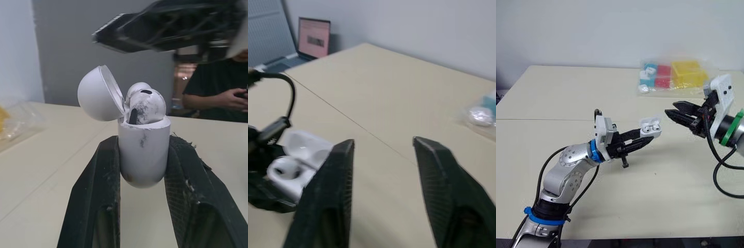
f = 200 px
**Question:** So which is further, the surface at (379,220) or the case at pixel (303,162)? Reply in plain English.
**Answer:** I'd go with the surface at (379,220).

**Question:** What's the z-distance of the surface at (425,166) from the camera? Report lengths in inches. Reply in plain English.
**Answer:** Close to 3.3 in.

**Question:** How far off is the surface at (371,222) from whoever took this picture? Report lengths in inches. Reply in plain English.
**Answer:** It's about 11.1 in away.

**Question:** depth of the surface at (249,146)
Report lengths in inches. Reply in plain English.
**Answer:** Its depth is about 6.7 in.

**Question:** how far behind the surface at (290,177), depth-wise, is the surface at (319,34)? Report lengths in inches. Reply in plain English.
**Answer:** It's 35.8 in farther away.

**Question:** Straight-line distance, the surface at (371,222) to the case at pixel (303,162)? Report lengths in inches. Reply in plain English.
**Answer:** About 6.6 in, straight-line.

